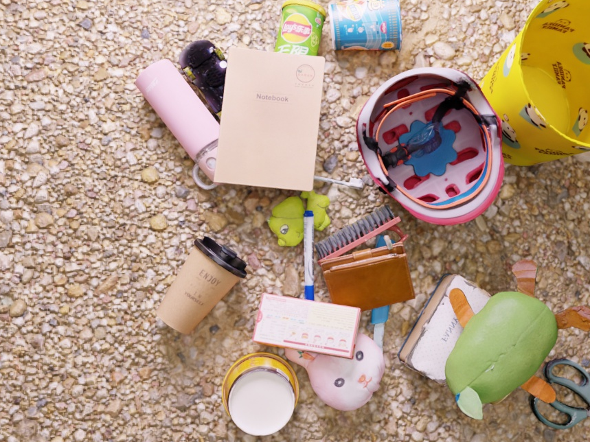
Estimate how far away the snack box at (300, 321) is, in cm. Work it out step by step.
Endpoints: (256, 317), (357, 333)
Physical size ≈ 15.5 cm
Size in the image = √((357 - 256)² + (333 - 317)²) = 102 px
Focal length ≈ 630 px
Distance = focal length · physical size / size in the image = 630 · 15.5 / 102 = 95.7 cm
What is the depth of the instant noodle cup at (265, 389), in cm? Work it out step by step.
Endpoints: (260, 352), (260, 435)
Physical size ≈ 12.3 cm
Size in the image = 435 - 352 = 83 px
Distance = focal length · physical size / size in the image = 630 · 12.3 / 83 = 93.4 cm
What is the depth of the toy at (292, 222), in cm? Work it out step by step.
Endpoints: (271, 231), (328, 198)
Physical size ≈ 10.5 cm
Size in the image = √((328 - 271)² + (231 - 198)²) = 66 px
Distance = focal length · physical size / size in the image = 630 · 10.5 / 66 = 100.2 cm
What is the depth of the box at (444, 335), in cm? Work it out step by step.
Endpoints: (467, 280), (418, 372)
Physical size ≈ 16.8 cm
Size in the image = √((467 - 418)² + (372 - 280)²) = 104 px
Distance = focal length · physical size / size in the image = 630 · 16.8 / 104 = 101.8 cm
